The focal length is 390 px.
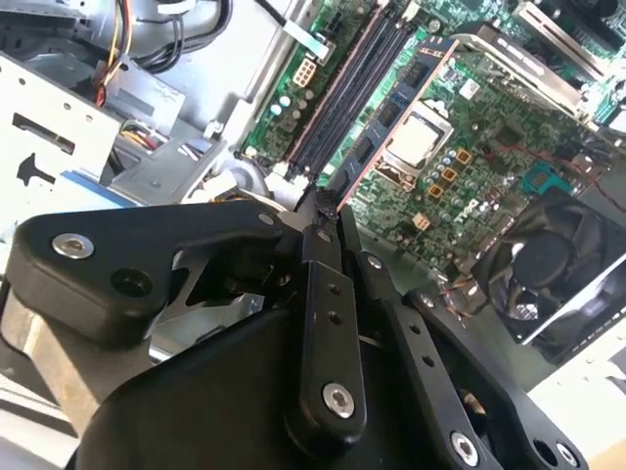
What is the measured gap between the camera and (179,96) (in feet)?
0.891

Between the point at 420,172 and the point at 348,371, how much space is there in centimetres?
28.9

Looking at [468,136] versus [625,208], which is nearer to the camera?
[625,208]

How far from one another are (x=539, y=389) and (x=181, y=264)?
248 mm

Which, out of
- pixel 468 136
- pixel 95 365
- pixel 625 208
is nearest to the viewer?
pixel 95 365

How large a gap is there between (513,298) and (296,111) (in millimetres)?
213

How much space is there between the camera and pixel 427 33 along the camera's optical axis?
290 mm

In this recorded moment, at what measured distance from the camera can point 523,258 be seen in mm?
282

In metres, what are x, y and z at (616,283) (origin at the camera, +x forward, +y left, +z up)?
(0.225, -0.179, -0.029)

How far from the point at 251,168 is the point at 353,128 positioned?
0.098 meters

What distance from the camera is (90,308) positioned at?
0.208 ft

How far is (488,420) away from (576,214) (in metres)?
0.229

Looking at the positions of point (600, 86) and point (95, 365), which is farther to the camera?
point (600, 86)

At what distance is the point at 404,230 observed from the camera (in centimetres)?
36.5

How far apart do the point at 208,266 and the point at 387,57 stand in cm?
25.3

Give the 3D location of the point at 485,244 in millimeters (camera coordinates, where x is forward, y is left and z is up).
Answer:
(369, -166, -10)

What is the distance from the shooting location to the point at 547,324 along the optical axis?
23.6cm

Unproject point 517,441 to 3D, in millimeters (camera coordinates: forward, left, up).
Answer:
(77, -41, -42)

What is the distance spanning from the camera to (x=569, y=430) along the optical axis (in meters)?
0.510

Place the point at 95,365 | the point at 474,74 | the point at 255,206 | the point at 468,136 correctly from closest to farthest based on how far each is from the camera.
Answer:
the point at 95,365 < the point at 255,206 < the point at 474,74 < the point at 468,136

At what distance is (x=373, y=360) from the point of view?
87mm

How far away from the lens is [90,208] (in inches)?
7.49

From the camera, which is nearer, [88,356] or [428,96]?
[88,356]
